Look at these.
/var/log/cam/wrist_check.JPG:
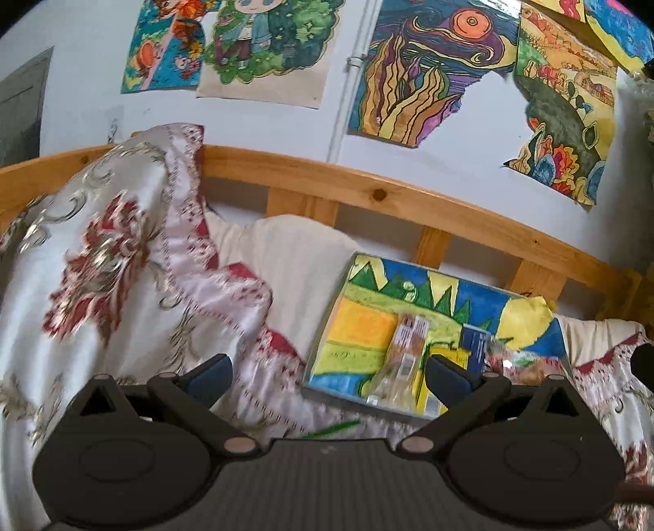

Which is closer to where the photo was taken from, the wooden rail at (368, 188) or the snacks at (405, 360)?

Going with the snacks.

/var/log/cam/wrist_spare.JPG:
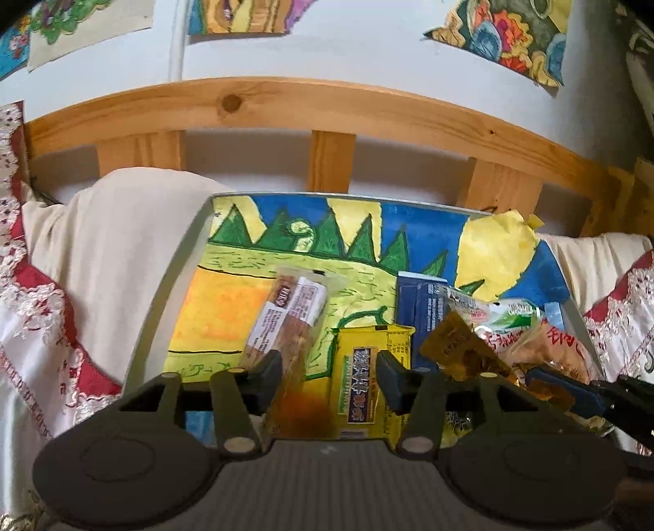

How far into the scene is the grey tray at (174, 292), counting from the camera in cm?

Close to 22.3cm.

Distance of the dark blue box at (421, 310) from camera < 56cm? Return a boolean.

True

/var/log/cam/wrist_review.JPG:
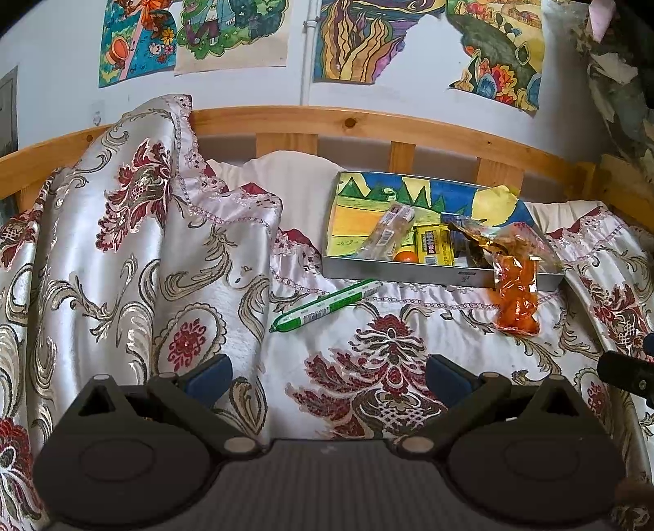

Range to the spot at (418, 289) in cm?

36.4cm, roughly.

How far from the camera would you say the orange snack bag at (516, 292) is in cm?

Depth: 31.8cm.

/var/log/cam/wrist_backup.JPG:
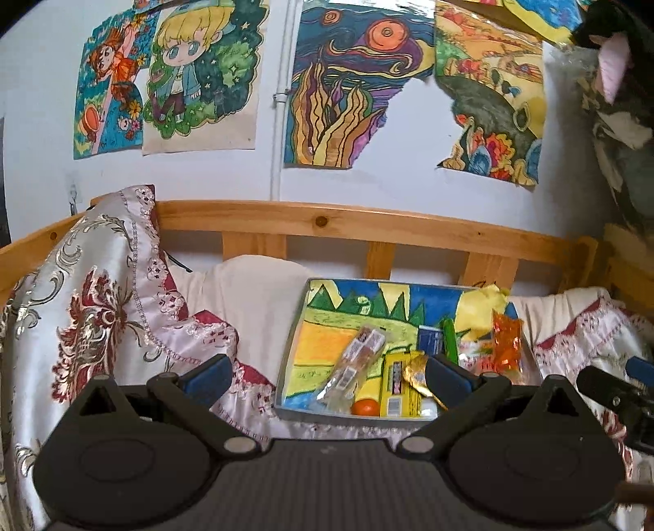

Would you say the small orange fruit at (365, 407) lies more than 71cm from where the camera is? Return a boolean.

False

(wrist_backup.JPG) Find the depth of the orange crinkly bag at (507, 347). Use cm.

36.9cm from the camera.

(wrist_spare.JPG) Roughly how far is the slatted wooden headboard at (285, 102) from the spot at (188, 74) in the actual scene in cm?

Just about 15.2cm.

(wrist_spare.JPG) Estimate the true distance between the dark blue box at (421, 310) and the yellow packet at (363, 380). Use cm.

Best guess: 8.4cm.

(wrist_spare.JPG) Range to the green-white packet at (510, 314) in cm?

It's about 23.6cm away.

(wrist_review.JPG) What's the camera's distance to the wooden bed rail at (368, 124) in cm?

The wooden bed rail at (368, 124) sits about 50.6cm away.

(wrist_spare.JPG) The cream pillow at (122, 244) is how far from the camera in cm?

Roughly 22.0cm from the viewpoint.

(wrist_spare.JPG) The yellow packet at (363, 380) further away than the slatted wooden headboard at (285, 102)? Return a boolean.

False

